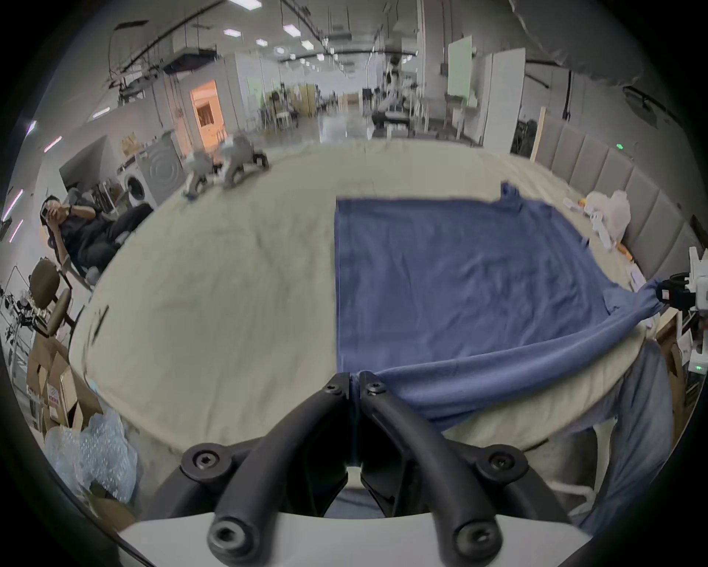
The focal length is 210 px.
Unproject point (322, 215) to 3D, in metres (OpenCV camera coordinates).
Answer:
(-0.063, -0.135, 0.392)

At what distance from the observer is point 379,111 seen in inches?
117.14

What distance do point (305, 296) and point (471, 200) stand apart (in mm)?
418

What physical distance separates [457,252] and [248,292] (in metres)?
0.326

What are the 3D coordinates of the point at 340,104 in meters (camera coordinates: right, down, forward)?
(-0.427, -5.321, 4.687)

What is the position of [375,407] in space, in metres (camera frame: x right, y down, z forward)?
(0.009, 0.050, 0.075)

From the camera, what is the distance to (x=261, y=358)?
21.3cm

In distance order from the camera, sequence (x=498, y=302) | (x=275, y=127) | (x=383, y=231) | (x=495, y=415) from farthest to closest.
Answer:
(x=275, y=127)
(x=383, y=231)
(x=498, y=302)
(x=495, y=415)

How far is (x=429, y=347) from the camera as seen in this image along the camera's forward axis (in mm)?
215

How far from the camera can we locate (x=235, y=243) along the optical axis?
35.6cm

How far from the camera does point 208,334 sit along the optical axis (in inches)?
9.13

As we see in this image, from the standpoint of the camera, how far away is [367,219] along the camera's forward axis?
37.2cm

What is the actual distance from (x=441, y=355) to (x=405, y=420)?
0.165m

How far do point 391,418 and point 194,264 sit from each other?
1.393 ft

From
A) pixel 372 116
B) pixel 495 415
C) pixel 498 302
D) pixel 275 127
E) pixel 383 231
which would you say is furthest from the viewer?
pixel 275 127

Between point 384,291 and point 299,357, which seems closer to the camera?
point 299,357

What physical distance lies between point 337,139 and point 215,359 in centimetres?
363.2

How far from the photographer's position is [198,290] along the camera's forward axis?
0.284 metres

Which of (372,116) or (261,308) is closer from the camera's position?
(261,308)

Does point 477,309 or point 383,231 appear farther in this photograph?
point 383,231

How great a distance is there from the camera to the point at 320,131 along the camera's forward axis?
341.1cm

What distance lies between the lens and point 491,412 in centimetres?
15.9

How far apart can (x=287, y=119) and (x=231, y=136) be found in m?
5.080
